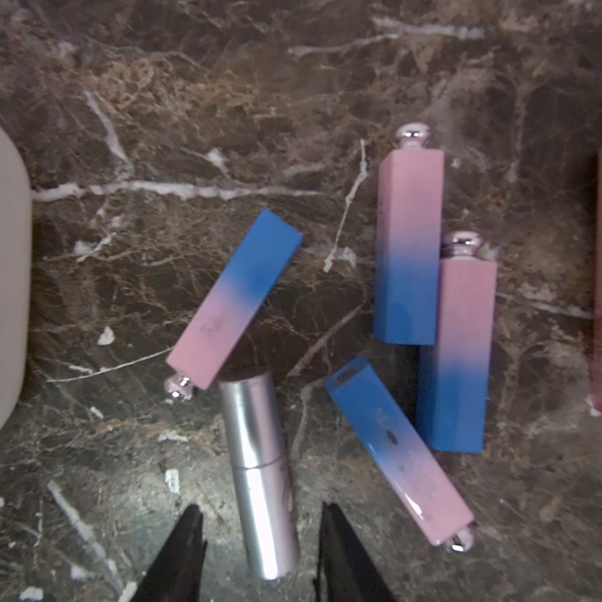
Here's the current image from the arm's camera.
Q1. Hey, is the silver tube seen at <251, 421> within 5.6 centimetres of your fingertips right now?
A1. Yes

